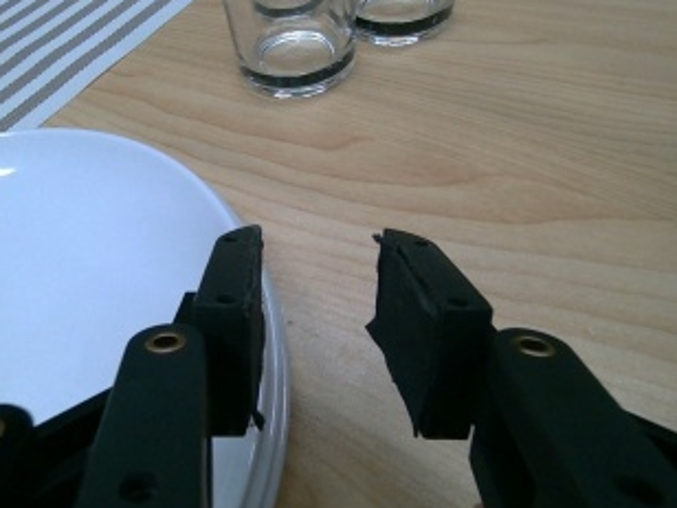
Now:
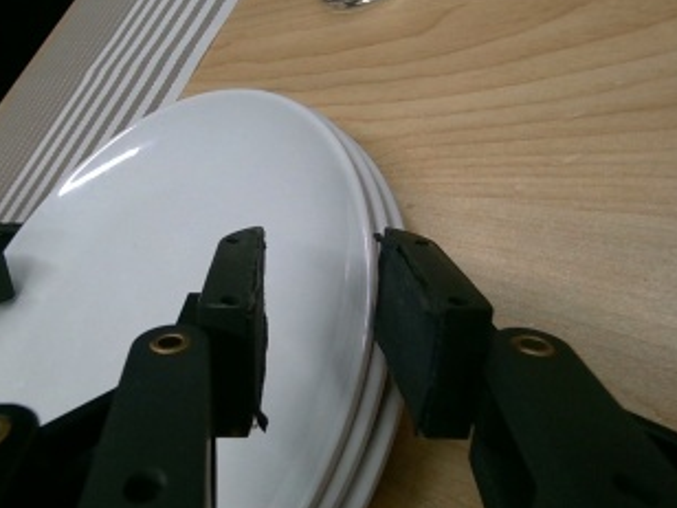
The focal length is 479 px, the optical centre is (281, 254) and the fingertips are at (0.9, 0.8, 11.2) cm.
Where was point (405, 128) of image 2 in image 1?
[298, 239]
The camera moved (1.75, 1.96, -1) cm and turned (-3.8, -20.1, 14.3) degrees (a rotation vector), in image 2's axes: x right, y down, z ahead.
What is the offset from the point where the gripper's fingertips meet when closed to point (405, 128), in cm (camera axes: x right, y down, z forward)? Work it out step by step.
Same point in image 1: (298, 239)
Lens distortion: small
Without the rotation = (298, 239) rotated by (3.8, 20.1, -14.3) degrees = (465, 178)
Parallax in x = 465 - 405 = 60 px
Pixels from centre = 465 - 281 = 184 px
Depth = (focal length · move right - pixels from centre · move ahead) / parallax = (479 · 1.75 - 184 · (-1)) / 60 = (838.25 - (-184)) / 60 = 1022.25 / 60 = 17.0 cm
Right of the camera = (x - centre x) · depth / focal length = (405 - 281) · 17.0 / 479 = 4.4 cm
Down from the camera = (y - centre y) · depth / focal length = (128 - 254) · 17.0 / 479 = -4.5 cm
Offset = (right, down, depth) - fingertips = (4.4, -4.5, 17.0) - (0.9, 0.8, 11.2) = (3.5, -5.3, 5.8) cm
Between the fingers? no
